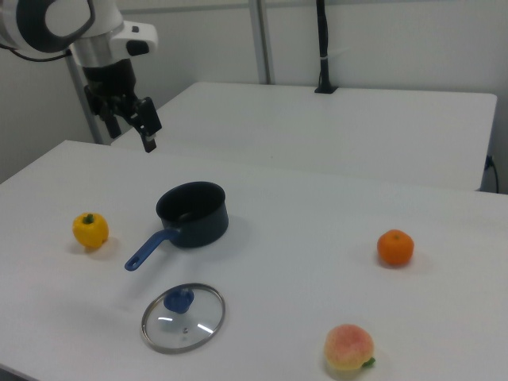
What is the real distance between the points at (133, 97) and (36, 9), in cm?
22.2
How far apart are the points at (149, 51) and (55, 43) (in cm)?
15.0
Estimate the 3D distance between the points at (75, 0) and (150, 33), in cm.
13.4
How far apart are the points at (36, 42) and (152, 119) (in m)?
0.228
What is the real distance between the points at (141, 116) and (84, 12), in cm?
18.5
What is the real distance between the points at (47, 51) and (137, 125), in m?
0.203
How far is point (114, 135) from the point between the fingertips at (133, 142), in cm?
4.5
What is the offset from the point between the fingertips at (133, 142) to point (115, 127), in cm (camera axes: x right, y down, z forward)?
-3.6, -2.9, 1.2
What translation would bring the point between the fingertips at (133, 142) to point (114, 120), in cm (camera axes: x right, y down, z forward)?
-3.6, -4.1, 0.5
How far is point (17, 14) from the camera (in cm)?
58.5
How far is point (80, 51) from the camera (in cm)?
71.0
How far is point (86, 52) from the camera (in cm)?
70.8
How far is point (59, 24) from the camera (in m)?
0.613
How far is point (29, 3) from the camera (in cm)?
58.5
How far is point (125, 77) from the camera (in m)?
0.760
